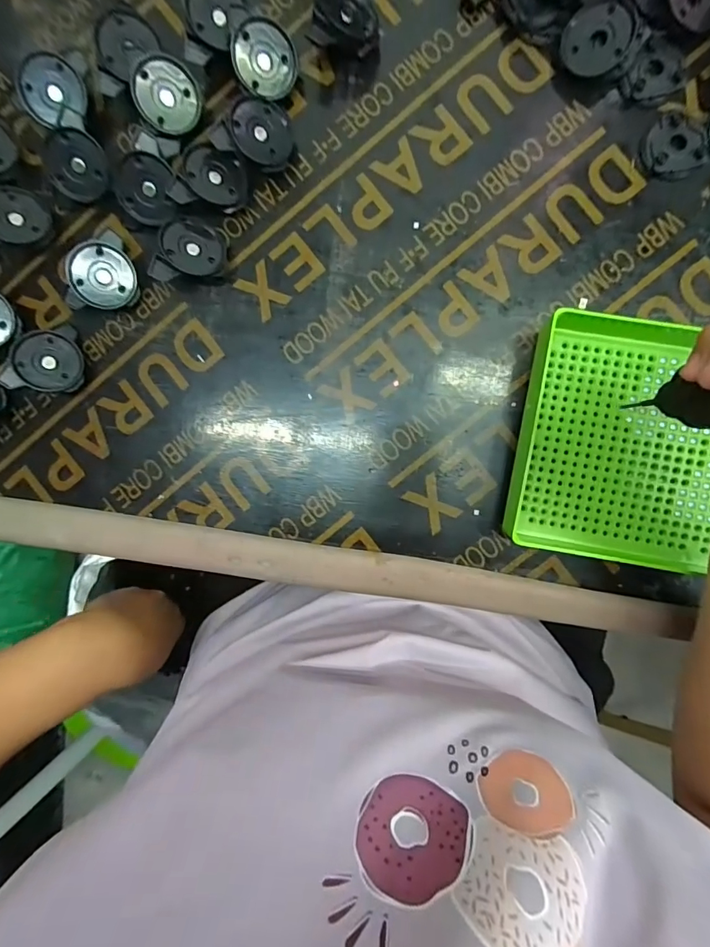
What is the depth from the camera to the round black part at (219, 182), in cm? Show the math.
Opposite edges: (182, 177), (247, 177)
True size parallel to the image plane ~ 4.5 cm
Apparent size = 247 - 182 = 65 px
Focal length ~ 440 px
Distance from the camera = focal length * true size / apparent size = 440 * 4.5 / 65 = 30.5 cm
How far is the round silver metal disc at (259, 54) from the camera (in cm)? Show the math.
Opposite edges: (264, 17), (264, 100)
True size parallel to the image plane ~ 5.5 cm
Apparent size = 100 - 17 = 83 px
Distance from the camera = focal length * true size / apparent size = 440 * 5.5 / 83 = 29.2 cm
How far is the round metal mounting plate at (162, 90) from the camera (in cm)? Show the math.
Opposite edges: (166, 54), (166, 136)
True size parallel to the image plane ~ 5.5 cm
Apparent size = 136 - 54 = 82 px
Distance from the camera = focal length * true size / apparent size = 440 * 5.5 / 82 = 29.5 cm
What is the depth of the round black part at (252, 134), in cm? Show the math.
Opposite edges: (214, 127), (289, 162)
True size parallel to the image plane ~ 5.7 cm
Apparent size = sqrt((289 - 214)**2 + (162 - 127)**2) = 83 px
Distance from the camera = focal length * true size / apparent size = 440 * 5.7 / 83 = 30.2 cm
